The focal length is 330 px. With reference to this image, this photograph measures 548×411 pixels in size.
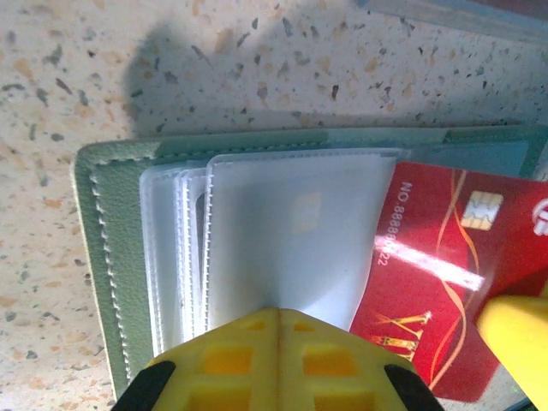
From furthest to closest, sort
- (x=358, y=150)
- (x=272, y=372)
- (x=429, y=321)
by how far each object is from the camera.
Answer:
(x=429, y=321) → (x=358, y=150) → (x=272, y=372)

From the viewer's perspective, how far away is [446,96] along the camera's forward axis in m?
0.103

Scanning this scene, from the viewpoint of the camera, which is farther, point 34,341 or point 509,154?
point 509,154

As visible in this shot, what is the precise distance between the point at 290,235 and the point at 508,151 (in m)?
0.093

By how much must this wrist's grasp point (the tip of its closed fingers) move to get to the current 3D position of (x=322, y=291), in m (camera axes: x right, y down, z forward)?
(0.013, -0.009, 0.006)

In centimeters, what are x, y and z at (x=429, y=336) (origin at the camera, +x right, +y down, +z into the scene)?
(5.2, 4.4, 11.1)

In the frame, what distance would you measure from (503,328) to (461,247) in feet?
0.091

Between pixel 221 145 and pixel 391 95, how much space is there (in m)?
0.052

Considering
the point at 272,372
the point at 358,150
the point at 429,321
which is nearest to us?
the point at 272,372

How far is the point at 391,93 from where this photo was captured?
9.3 centimetres

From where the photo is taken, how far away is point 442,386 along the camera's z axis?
0.381 ft

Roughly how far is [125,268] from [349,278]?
6.4 centimetres

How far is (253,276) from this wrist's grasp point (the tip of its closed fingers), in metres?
0.019

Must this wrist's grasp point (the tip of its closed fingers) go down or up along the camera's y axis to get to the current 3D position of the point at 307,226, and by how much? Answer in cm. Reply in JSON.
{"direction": "up", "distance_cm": 2.9}

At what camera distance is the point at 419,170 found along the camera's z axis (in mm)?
92

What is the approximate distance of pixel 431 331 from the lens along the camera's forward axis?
11.0 cm

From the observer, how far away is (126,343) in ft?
0.274

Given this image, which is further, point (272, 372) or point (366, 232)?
point (366, 232)

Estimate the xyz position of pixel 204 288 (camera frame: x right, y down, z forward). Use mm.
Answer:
(-17, 20, 81)

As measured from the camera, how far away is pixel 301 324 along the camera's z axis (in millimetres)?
80

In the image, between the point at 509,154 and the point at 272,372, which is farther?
the point at 509,154

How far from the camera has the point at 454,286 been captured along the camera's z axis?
103 millimetres

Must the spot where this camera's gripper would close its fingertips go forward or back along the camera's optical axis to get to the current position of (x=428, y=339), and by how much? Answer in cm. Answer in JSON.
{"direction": "forward", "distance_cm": 1.8}

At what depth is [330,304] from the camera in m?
0.103

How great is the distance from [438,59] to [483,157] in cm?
4.2

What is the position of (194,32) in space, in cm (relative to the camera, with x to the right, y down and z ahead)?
(-1.6, -3.4, 6.5)
